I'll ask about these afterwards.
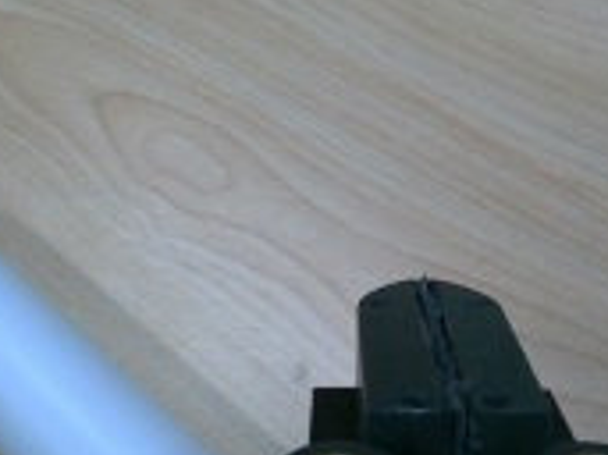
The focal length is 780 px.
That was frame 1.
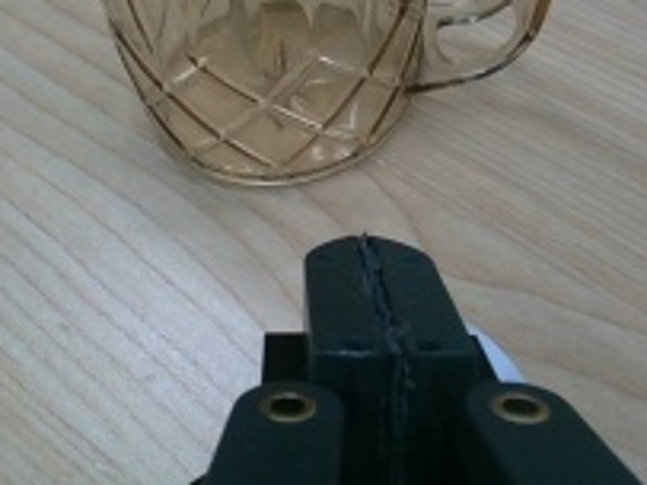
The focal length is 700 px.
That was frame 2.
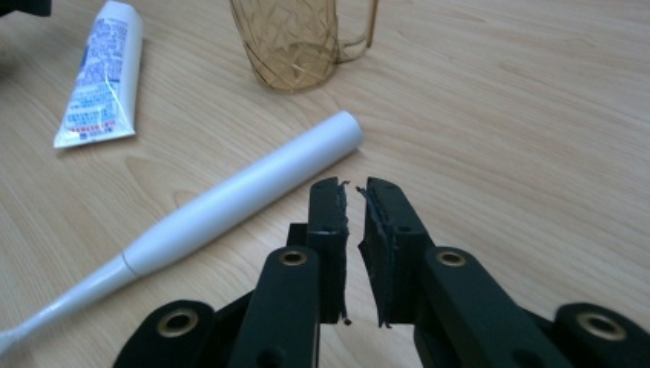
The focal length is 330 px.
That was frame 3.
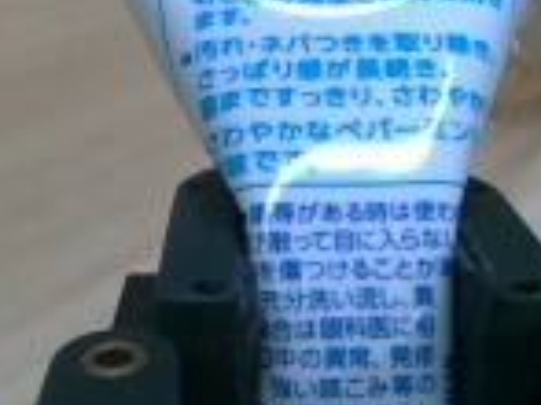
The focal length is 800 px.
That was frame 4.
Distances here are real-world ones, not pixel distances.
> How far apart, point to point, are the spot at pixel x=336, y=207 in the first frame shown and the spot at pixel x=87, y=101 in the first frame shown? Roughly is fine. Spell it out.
seventy-one millimetres
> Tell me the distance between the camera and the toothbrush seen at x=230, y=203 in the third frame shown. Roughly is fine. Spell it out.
one hundred eighty-six millimetres
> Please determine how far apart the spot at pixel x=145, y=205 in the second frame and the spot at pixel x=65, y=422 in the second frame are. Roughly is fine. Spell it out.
fifty-four millimetres
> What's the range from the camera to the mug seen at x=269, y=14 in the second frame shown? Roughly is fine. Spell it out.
one hundred twenty-nine millimetres
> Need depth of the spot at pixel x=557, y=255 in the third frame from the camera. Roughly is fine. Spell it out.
one hundred sixty-six millimetres
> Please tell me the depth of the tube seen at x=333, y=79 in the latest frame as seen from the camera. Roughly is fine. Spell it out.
ninety-one millimetres
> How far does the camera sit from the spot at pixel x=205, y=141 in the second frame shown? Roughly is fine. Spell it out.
one hundred fifty-six millimetres
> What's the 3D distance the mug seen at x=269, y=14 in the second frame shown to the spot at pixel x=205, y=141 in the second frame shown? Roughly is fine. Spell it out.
thirty-seven millimetres
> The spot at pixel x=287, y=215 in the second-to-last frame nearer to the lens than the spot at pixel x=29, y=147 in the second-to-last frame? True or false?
true
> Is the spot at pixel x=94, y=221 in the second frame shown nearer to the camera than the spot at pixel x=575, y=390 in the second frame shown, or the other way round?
the spot at pixel x=575, y=390 in the second frame shown
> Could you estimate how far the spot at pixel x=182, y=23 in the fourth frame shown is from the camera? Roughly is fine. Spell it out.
ninety-three millimetres
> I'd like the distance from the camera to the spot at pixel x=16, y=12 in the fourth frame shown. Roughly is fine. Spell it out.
two hundred thirty-six millimetres
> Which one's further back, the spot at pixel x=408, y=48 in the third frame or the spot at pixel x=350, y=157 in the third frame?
the spot at pixel x=408, y=48 in the third frame
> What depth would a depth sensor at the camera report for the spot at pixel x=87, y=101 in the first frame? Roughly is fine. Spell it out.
one hundred ninety-six millimetres
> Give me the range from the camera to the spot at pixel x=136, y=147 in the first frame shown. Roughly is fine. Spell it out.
one hundred eighty-six millimetres
